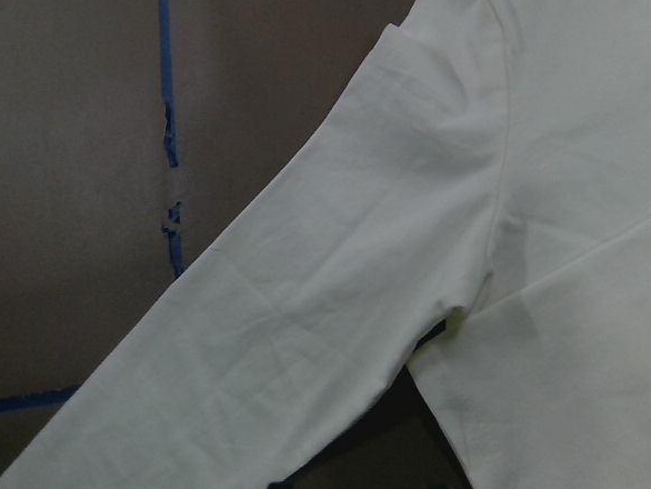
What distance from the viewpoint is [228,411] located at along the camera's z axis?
0.999 ft

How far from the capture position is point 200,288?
13.03 inches

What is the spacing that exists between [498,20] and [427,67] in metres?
0.047

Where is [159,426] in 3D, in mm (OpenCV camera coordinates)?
(-103, 113, 319)

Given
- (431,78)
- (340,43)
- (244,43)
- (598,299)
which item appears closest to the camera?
(598,299)

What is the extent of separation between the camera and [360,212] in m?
0.302

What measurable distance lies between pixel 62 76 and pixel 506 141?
36.7 cm

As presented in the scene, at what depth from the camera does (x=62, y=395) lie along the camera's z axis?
353 millimetres

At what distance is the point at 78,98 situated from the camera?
0.418 metres

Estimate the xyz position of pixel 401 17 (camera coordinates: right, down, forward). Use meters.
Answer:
(0.048, -0.144, 0.323)

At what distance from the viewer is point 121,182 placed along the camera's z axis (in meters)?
0.379

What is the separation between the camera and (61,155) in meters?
0.410

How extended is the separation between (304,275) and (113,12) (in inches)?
11.67

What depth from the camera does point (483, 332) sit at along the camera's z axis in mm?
260

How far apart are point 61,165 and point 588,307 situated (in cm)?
38.5

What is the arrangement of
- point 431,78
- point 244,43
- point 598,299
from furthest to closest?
point 244,43
point 431,78
point 598,299

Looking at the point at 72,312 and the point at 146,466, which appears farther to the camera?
the point at 72,312

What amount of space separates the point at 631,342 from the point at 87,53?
1.446 feet

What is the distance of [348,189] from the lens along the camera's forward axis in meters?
0.308

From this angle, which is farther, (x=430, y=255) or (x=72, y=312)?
(x=72, y=312)

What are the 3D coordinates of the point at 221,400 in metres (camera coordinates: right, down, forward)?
(-0.062, 0.093, 0.308)

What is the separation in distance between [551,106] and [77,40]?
38.5 cm

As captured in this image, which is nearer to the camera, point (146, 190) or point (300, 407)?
point (300, 407)
